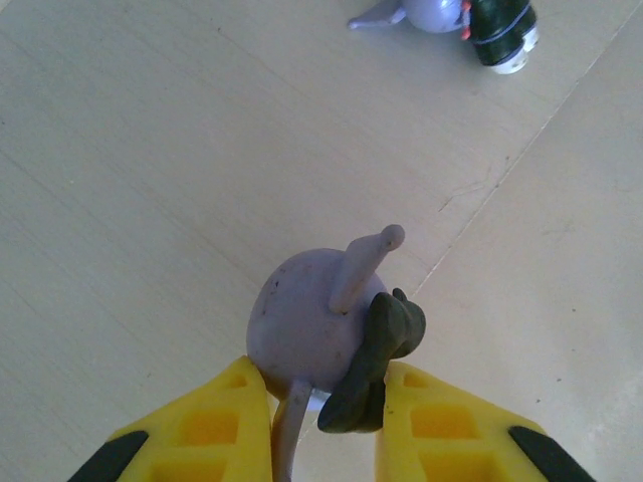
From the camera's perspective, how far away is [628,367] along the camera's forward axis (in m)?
0.184

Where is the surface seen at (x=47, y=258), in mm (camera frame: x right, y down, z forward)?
(-101, 7, 144)

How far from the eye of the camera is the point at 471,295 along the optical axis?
0.194 metres

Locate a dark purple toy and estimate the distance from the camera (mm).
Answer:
(322, 316), 80 mm

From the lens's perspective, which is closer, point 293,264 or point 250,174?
point 293,264

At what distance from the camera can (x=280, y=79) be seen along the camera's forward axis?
146 mm

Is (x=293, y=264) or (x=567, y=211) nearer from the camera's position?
(x=293, y=264)

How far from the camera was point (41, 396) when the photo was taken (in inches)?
5.39

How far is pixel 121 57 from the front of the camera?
0.153 metres

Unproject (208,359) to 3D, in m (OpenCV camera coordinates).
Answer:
(-0.039, 0.041, 0.134)

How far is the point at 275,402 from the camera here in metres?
0.079

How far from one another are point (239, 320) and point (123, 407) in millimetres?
50

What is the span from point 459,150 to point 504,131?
0.68 inches

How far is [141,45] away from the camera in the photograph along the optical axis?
0.501ft

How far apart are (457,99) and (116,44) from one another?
133 mm

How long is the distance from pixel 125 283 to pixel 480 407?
0.399 feet

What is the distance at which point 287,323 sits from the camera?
0.264 feet

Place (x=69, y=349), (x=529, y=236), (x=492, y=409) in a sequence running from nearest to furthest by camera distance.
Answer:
(x=492, y=409)
(x=69, y=349)
(x=529, y=236)
